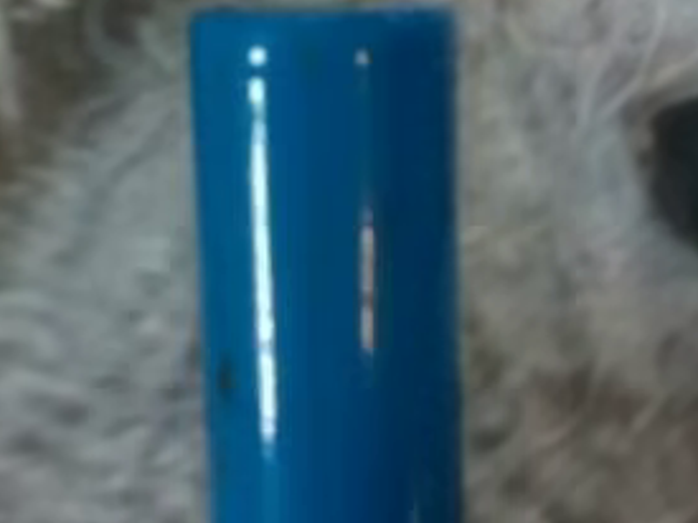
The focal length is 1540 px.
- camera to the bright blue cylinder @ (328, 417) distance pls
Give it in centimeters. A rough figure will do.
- approximately 8 centimeters
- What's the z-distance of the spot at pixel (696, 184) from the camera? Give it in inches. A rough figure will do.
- approximately 4 inches
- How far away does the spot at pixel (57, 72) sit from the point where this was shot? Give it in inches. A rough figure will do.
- approximately 4 inches
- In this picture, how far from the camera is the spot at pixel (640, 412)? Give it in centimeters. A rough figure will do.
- approximately 12 centimeters
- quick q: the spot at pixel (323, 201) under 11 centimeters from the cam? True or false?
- true
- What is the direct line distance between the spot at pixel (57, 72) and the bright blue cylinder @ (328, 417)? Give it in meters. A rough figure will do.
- approximately 0.04 meters
